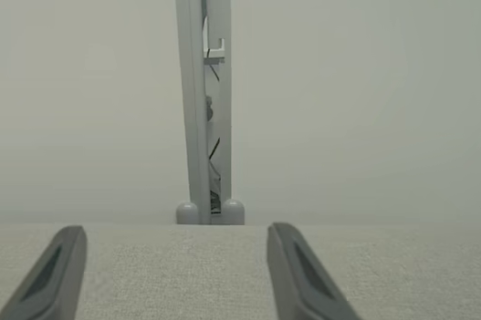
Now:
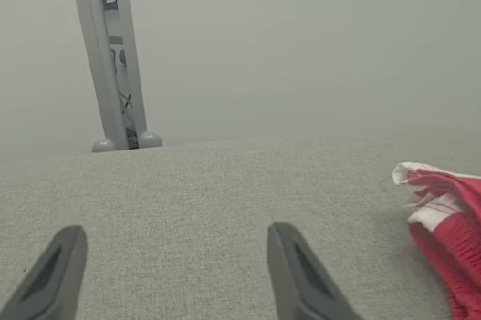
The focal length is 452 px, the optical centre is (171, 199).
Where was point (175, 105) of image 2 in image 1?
[262, 175]
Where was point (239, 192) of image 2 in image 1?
[346, 292]
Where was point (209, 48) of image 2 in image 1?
[302, 125]
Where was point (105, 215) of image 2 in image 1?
[212, 300]
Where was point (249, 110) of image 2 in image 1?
[336, 187]
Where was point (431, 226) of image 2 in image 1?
out of view
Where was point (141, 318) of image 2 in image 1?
out of view
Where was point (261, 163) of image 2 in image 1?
[365, 260]
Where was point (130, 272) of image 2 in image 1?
out of view
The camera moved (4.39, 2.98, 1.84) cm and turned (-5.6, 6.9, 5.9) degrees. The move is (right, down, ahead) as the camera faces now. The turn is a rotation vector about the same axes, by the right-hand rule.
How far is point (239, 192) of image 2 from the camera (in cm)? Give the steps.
Match in image 1: (346, 292)
Lens distortion: small
With the camera's turn undone = (346, 292) rotated by (5.6, -6.9, -5.9) degrees = (290, 229)
Parallax in x = 290 − 239 = 51 px
Pixels from centre = 290 − 171 = 119 px
Depth = (focal length × move right − pixels from centre × move ahead) / parallax = (452 × 4.39 − 119 × 1.84) / 51 = (1984.28 − 218.96) / 51 = 1765.32 / 51 = 34.6 cm
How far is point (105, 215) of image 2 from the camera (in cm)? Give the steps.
Match in image 1: (212, 300)
Lens distortion: small
With the camera's turn undone = (212, 300) rotated by (5.6, -6.9, -5.9) degrees = (165, 252)
Parallax in x = 165 − 105 = 60 px
Pixels from centre = 165 − 171 = -6 px
Depth = (focal length × move right − pixels from centre × move ahead) / parallax = (452 × 4.39 − (-6) × 1.84) / 60 = (1984.28 − (-11.04)) / 60 = 1995.32 / 60 = 33.3 cm
